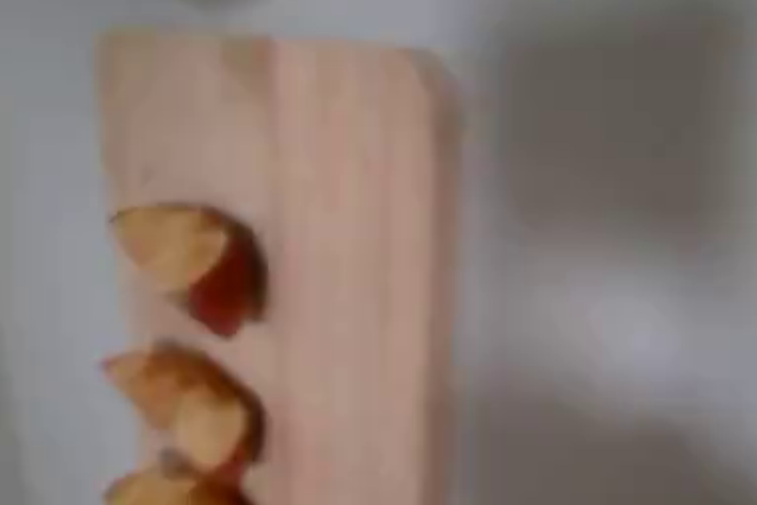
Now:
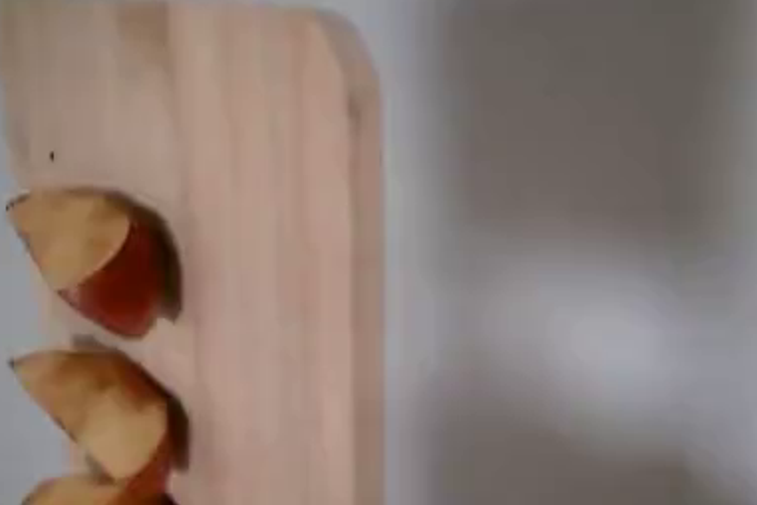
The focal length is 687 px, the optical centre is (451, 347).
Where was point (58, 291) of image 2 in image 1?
[163, 294]
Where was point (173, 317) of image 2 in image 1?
[259, 320]
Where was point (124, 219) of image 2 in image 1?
[221, 231]
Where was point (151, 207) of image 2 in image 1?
[245, 222]
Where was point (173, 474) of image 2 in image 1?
[249, 467]
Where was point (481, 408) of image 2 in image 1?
[538, 401]
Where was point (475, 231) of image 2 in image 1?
[538, 240]
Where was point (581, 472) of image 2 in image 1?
[630, 459]
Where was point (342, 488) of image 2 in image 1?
[406, 476]
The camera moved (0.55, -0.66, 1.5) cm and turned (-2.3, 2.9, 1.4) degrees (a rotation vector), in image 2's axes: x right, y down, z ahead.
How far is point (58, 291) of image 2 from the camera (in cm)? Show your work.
In image 1: (163, 294)
Lens distortion: small
Corrected for the turn = (163, 294) rotated by (2.3, -2.9, -1.4) degrees = (118, 272)
Parallax in x = 118 − 58 = 60 px
Pixels from centre = 118 − 451 = -333 px
Depth = (focal length × move right − pixels from centre × move ahead) ÷ parallax = (687 × 0.55 − (-333) × 1.5) ÷ 60 = (377.85 − (-499.5)) ÷ 60 = 877.35 ÷ 60 = 14.6 cm
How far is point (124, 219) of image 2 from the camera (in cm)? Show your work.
In image 1: (221, 231)
Lens distortion: small
Corrected for the turn = (221, 231) rotated by (2.3, -2.9, -1.4) degrees = (177, 206)
Parallax in x = 177 − 124 = 53 px
Pixels from centre = 177 − 451 = -274 px
Depth = (focal length × move right − pixels from centre × move ahead) ÷ parallax = (687 × 0.55 − (-274) × 1.5) ÷ 53 = (377.85 − (-411)) ÷ 53 = 788.85 ÷ 53 = 14.9 cm
